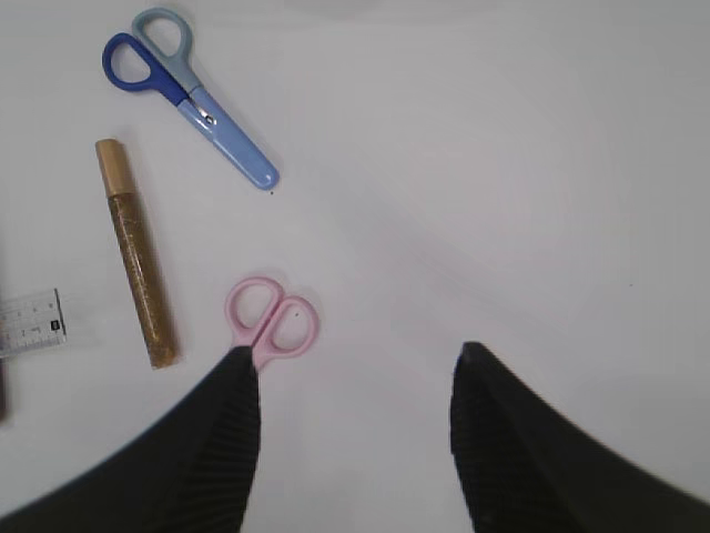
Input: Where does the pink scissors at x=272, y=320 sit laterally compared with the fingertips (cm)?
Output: That's 4.2 centimeters to the left.
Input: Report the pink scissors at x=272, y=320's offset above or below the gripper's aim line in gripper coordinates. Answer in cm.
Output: It's 9.0 centimeters down in the gripper's frame.
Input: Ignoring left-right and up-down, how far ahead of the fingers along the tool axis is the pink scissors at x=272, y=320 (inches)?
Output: Still 6.3 inches.
